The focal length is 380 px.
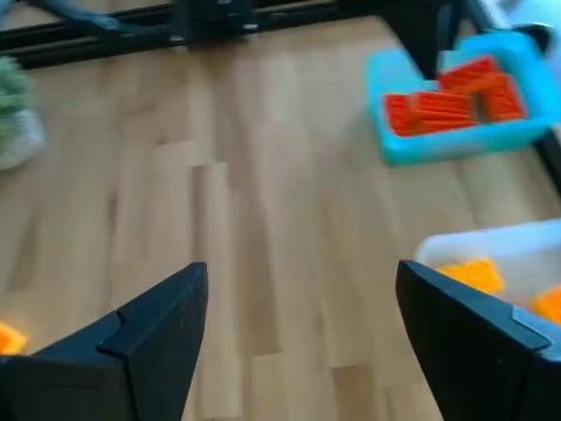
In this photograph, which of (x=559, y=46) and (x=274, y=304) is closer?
(x=274, y=304)

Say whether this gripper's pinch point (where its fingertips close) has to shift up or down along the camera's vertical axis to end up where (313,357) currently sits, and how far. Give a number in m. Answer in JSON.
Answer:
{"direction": "down", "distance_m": 0.122}

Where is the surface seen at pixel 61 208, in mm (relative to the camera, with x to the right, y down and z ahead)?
(-268, -2, 454)

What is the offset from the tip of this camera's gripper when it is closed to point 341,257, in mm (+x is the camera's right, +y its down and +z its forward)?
(57, 31, 296)

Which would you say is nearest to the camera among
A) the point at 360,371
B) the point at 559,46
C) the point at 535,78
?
the point at 360,371

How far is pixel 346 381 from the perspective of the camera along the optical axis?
353mm

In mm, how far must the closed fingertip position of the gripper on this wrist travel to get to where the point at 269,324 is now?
288

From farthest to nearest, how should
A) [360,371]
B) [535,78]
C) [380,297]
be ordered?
[535,78] → [380,297] → [360,371]

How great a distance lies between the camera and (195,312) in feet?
0.303

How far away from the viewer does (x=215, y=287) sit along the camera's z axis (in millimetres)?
400

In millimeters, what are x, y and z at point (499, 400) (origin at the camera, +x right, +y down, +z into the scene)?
(38, 33, 66)

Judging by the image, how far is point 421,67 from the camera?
0.941 feet

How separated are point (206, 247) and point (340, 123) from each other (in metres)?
0.226

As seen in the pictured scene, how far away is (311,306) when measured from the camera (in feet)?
1.263

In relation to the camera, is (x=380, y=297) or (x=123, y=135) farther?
(x=123, y=135)

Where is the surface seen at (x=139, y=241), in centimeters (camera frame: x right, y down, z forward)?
(-16.1, 3.5, 42.9)

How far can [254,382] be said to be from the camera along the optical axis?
358 millimetres

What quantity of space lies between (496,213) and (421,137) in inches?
4.62

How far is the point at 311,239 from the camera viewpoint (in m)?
0.417

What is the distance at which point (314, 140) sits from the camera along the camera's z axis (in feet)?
1.549

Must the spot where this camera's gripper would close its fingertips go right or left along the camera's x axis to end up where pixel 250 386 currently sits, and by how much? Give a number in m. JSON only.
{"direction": "left", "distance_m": 0.036}

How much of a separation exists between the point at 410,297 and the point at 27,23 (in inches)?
29.51

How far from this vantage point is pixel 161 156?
47.8 cm

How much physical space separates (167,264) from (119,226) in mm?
80

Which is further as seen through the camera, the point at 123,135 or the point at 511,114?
the point at 123,135

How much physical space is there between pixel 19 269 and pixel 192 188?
0.217 metres

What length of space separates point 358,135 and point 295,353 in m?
0.267
